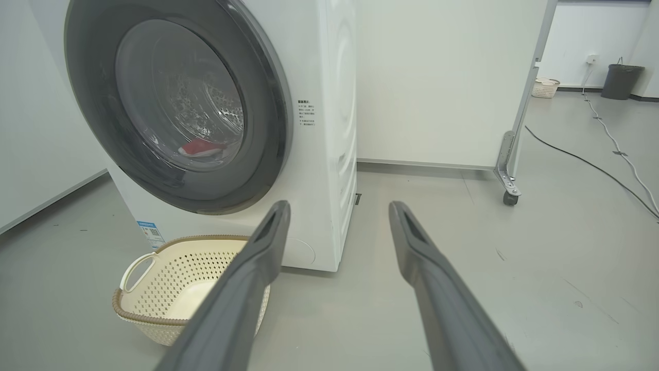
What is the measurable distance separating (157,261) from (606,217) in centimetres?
134.3

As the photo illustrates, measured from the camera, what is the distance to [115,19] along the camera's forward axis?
410 mm

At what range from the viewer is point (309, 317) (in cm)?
57.6

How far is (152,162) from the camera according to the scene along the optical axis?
21.52 inches

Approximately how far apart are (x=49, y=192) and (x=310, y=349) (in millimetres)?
1237

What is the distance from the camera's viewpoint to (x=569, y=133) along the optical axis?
1.439m

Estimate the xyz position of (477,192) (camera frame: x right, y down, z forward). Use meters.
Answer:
(0.580, -0.046, 0.977)

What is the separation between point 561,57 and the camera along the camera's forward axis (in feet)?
7.138

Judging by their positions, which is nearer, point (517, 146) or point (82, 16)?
point (82, 16)

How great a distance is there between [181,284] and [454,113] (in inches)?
40.15

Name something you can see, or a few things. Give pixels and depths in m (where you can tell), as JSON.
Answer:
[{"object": "washing machine", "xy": [334, 128], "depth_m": 0.477}, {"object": "dark bin", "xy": [620, 80]}]

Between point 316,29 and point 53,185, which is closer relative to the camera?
point 316,29

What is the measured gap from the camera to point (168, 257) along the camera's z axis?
0.602 meters

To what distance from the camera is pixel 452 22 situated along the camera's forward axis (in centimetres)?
76.2

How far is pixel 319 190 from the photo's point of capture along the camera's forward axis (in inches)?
20.49

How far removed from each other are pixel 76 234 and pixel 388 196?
116.0 cm

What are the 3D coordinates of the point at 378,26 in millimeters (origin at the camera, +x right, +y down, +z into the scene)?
(162, -573, 806)

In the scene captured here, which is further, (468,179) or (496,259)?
(468,179)
